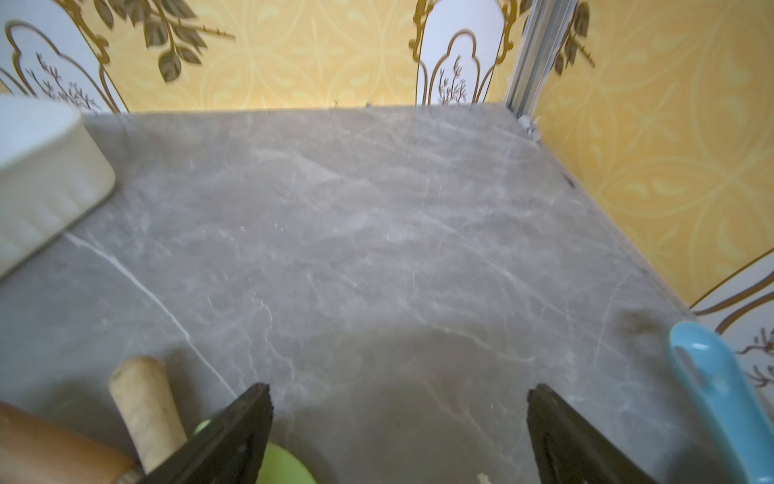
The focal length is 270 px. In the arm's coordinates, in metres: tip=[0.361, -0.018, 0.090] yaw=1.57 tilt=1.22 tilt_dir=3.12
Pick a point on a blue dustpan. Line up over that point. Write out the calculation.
Blue dustpan: at (712, 398)
Going straight down, the gripper lands at: (386, 444)
Error right in the image ≈ 0.178 m
Error up in the image ≈ 0.017 m
Image right, in the arm's axes = (cos(yaw), sin(yaw)) = (cos(1.57), sin(1.57)) = (0.001, 1.000)
Image up, in the arm's axes = (-sin(yaw), cos(yaw)) = (-1.000, 0.001)
Move = error right * image right + error up * image up = 0.178 * (0.001, 1.000) + 0.017 * (-1.000, 0.001) = (-0.017, 0.178) m
New position = tip + move = (0.361, -0.018) + (-0.017, 0.178) = (0.344, 0.160) m
Distance to move = sqrt((-0.017)^2 + 0.178^2) = 0.179 m
Lined up already (within 0.02 m)? 0.179 >= 0.02, so no
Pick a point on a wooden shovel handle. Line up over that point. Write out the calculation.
Wooden shovel handle: at (146, 406)
Going straight down, the gripper lands at: (386, 444)
Error right in the image ≈ -0.127 m
Error up in the image ≈ 0.010 m
Image right, in the arm's axes = (cos(yaw), sin(yaw)) = (cos(1.57), sin(1.57)) = (0.001, 1.000)
Image up, in the arm's axes = (-sin(yaw), cos(yaw)) = (-1.000, 0.001)
Move = error right * image right + error up * image up = -0.127 * (0.001, 1.000) + 0.010 * (-1.000, 0.001) = (-0.010, -0.127) m
New position = tip + move = (0.361, -0.018) + (-0.010, -0.127) = (0.351, -0.145) m
Distance to move = sqrt((-0.010)^2 + (-0.127)^2) = 0.127 m
Lined up already (within 0.02 m)? 0.127 >= 0.02, so no
